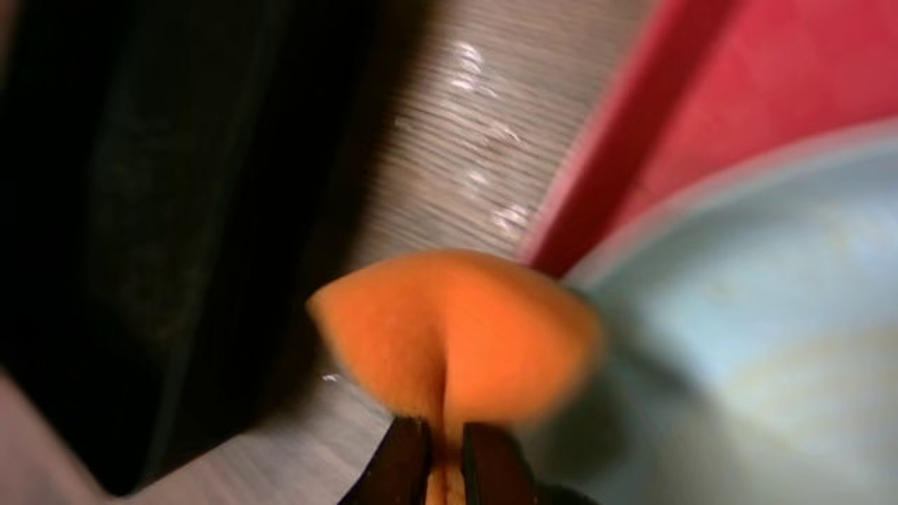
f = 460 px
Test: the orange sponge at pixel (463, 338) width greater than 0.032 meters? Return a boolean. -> true
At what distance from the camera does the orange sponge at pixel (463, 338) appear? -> Looks like 8 centimeters.
